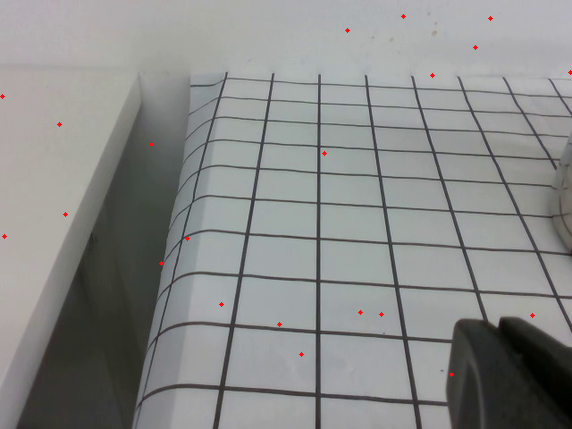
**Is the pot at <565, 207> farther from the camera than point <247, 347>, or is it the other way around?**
the pot at <565, 207>

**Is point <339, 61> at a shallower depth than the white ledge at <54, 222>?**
no

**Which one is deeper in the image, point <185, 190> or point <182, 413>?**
point <185, 190>

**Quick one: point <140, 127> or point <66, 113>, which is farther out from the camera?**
point <140, 127>

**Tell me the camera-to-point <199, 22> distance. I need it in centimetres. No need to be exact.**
approximately 50 cm

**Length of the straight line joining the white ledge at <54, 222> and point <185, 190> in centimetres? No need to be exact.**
approximately 9 cm

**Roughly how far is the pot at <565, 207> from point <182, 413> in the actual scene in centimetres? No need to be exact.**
approximately 27 cm

